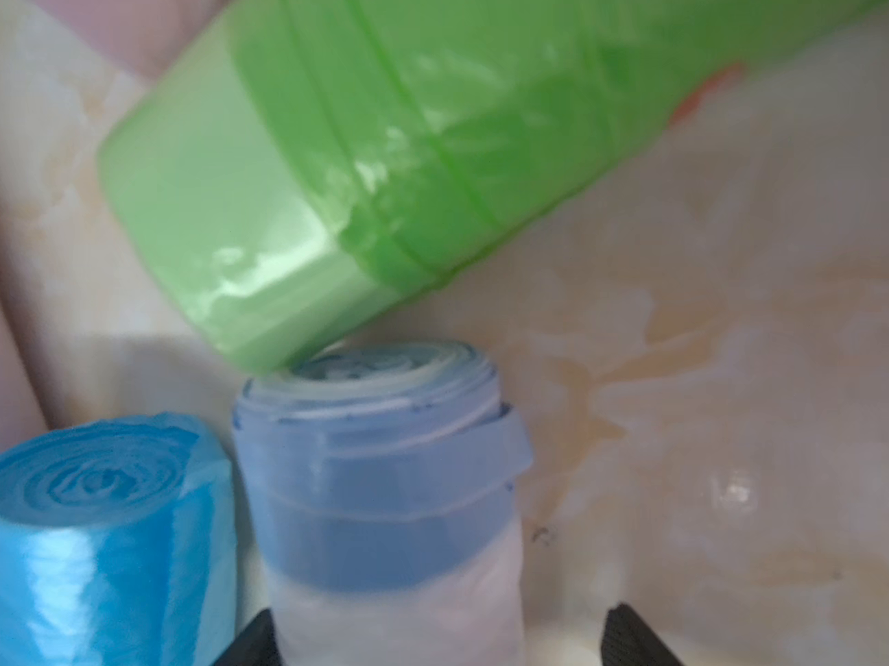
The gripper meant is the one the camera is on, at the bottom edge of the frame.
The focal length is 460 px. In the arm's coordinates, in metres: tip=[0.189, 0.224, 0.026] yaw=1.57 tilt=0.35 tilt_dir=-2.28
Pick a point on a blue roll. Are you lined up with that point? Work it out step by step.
Blue roll: pixel (96, 566)
Spot straight below the gripper: (438, 635)
Gap right in the image ≈ -0.062 m
Gap up in the image ≈ 0.017 m
Image right, in the arm's axes = (cos(yaw), sin(yaw)) = (cos(1.57), sin(1.57)) = (0.001, 1.000)
Image up, in the arm's axes = (-sin(yaw), cos(yaw)) = (-1.000, 0.001)
Move = gap right * image right + gap up * image up = -0.062 * (0.001, 1.000) + 0.017 * (-1.000, 0.001) = (-0.017, -0.062) m
Goal = tip + move = (0.189, 0.224) + (-0.017, -0.062) = (0.172, 0.162) m
Distance to move = sqrt((-0.017)^2 + (-0.062)^2) = 0.064 m
Lined up (within 0.02 m)? 0.064 >= 0.02, so no
